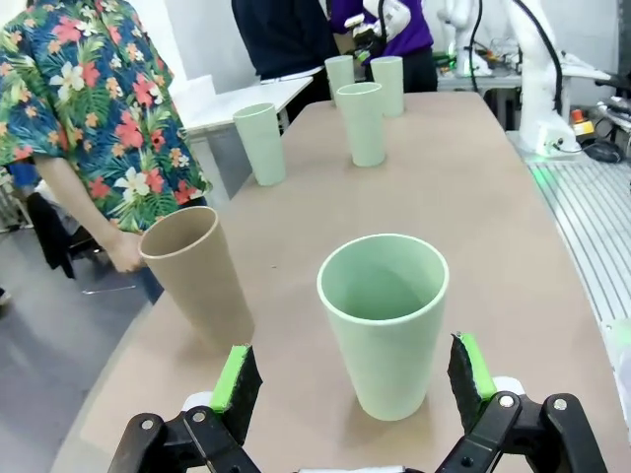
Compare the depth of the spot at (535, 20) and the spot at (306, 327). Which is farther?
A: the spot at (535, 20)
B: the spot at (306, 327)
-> A
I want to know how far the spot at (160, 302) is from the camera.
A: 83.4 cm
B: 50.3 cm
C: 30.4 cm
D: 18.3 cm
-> B
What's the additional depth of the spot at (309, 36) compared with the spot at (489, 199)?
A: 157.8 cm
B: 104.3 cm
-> B
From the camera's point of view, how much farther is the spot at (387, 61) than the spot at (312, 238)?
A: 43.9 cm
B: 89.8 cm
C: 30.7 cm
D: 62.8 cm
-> C
